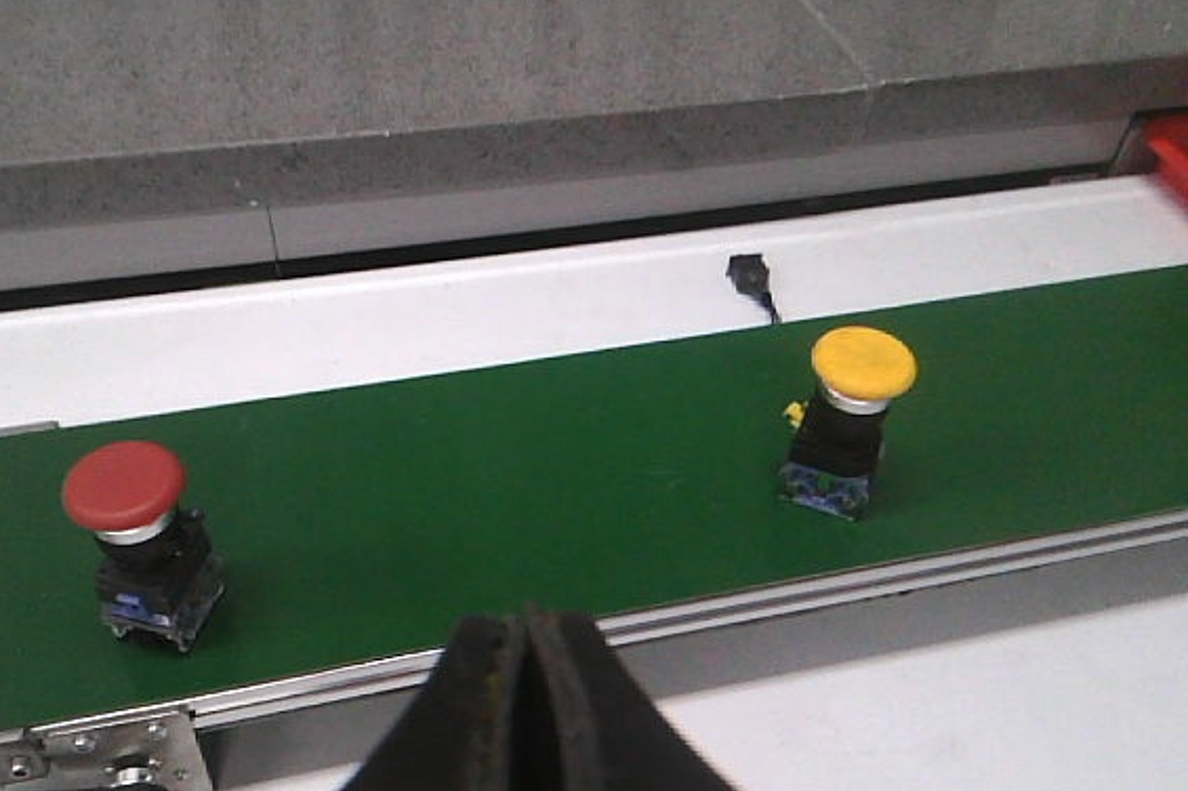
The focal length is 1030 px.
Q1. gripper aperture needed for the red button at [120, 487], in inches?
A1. 1.5

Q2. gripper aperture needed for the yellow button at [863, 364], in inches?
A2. 1.5

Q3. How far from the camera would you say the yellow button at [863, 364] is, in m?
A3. 0.392

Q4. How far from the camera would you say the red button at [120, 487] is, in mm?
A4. 340

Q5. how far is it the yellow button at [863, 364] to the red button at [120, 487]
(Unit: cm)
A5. 27.0

